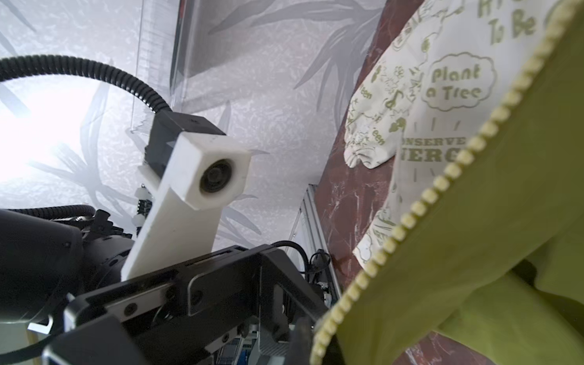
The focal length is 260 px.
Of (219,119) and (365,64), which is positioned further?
(219,119)

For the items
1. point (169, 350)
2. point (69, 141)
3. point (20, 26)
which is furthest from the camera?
point (69, 141)

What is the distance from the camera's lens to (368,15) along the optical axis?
21.15 inches

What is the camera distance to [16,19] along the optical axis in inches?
19.82

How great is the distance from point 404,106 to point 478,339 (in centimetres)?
22.3

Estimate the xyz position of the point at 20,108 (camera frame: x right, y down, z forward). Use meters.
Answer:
(-0.542, -0.141, 0.572)

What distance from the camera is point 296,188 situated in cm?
71.8

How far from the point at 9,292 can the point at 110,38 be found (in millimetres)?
527

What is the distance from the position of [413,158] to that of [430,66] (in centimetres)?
6.8

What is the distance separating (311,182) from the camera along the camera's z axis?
0.713 meters

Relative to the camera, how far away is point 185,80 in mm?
561

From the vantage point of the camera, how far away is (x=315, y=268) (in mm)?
501

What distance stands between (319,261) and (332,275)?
50 mm

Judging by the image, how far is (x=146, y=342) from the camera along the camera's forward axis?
140 mm

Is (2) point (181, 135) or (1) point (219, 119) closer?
(2) point (181, 135)

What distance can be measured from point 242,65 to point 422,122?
457 mm

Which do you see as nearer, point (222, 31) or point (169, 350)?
point (169, 350)

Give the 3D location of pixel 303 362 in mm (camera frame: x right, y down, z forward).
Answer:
(3, 45, 71)

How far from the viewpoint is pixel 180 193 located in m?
0.130

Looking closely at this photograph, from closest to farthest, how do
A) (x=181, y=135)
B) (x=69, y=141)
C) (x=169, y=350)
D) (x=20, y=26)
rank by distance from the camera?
(x=181, y=135) → (x=169, y=350) → (x=20, y=26) → (x=69, y=141)

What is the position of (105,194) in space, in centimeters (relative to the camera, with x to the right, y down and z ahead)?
(-44.8, 2.6, 67.7)

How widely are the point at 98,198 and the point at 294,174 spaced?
47.8 cm

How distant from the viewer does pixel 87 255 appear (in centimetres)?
18.3
